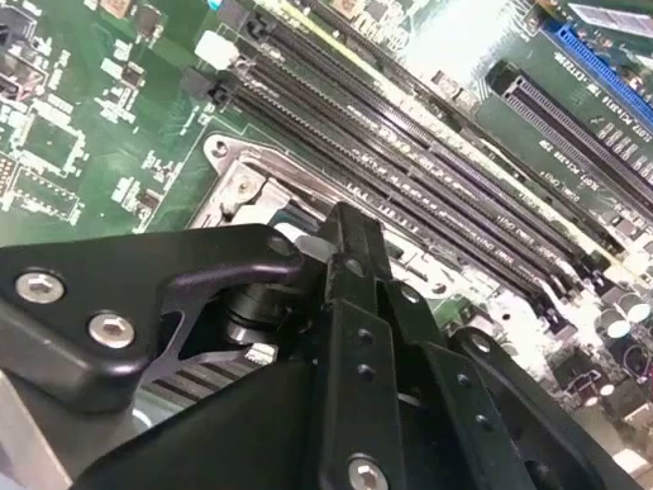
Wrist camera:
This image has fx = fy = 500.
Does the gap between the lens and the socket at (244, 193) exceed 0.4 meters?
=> No.
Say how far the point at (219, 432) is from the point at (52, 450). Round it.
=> That's roughly 0.02 meters.
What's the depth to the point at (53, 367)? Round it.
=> 0.06 meters, roughly.
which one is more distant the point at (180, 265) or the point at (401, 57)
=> The point at (401, 57) is the farther one.
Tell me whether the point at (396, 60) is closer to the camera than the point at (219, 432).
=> No.
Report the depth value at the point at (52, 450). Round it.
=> I'd estimate 0.06 meters.
